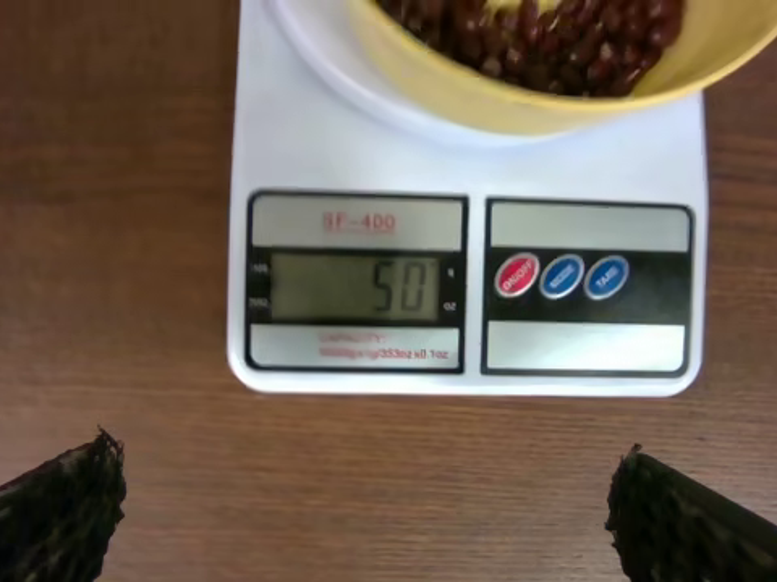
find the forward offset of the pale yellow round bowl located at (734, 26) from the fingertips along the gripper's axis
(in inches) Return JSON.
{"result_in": 2.6}
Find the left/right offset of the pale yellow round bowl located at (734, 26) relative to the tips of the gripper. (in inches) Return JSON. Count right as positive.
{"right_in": 3.3}
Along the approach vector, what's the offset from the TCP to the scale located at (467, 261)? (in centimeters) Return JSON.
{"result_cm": 8.2}
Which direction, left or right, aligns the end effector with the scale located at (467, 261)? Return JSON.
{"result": "right"}
